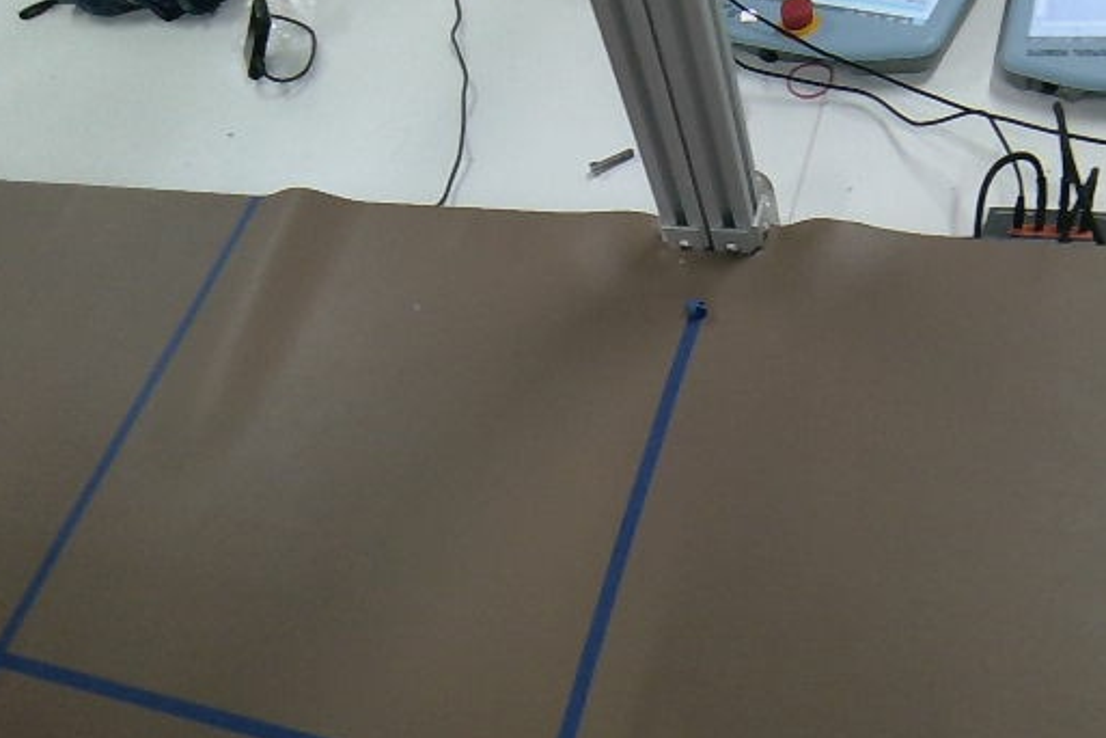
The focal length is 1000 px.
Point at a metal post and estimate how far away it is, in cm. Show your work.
Pixel: (680, 113)
Edge pixels: (633, 130), (740, 96)
Size in the image = sqrt((740 - 633)^2 + (130 - 96)^2) = 112 px
Actual size: about 6.7 cm
Depth = focal length * actual size / size in the image = 1000 * 6.7 / 112 = 59.8 cm
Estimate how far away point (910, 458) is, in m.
0.57
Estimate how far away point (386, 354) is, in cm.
70.4
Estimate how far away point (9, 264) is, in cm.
85.0
